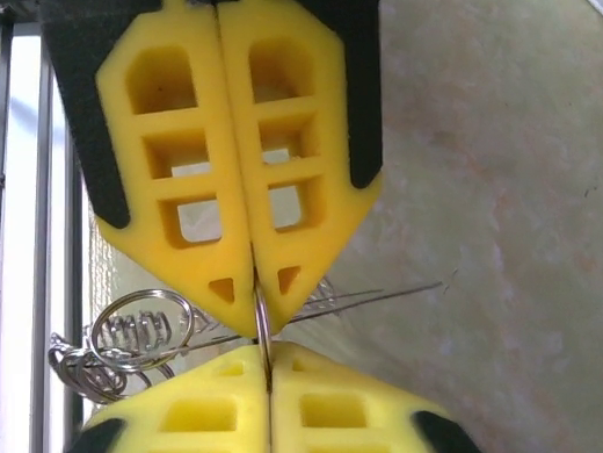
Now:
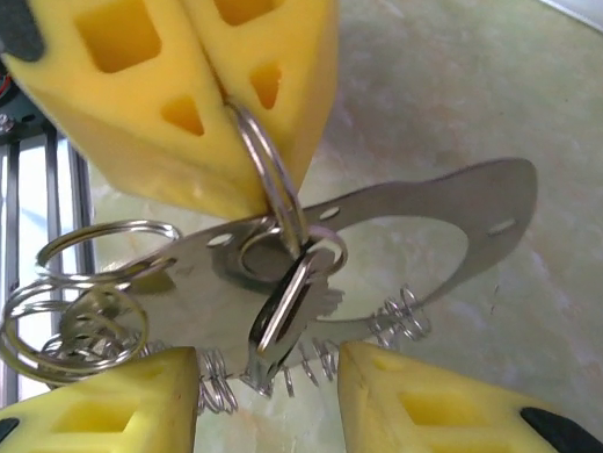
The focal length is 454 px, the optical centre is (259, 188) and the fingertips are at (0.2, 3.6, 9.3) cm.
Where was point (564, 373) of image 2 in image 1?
[490, 353]
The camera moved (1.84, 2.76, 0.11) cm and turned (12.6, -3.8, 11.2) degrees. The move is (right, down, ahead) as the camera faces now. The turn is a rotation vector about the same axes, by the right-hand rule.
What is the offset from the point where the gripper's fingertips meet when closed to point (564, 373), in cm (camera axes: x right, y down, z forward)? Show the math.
In image 1: (490, 353)
Lens distortion: small
With the camera's turn undone = (490, 353) rotated by (-12.6, 3.8, -11.2) degrees = (599, 426)
Parallax in y = 426 - 373 = 53 px
Pixels from centre = 426 - 188 = 238 px
Depth = (focal length × move down - pixels from centre × move ahead) / parallax = (454 × 2.76 - 238 × 0.11) / 53 = (1253.04 - 26.18) / 53 = 1226.86 / 53 = 23.1 cm
Right of the camera ≈ 15.8 cm
Down from the camera ≈ 9.5 cm
From the fingertips = (right, down, depth) - fingertips = (15.8, 9.5, 23.1) - (0.2, 3.6, 9.3) = (15.6, 5.9, 13.8) cm
Between the fingers? no
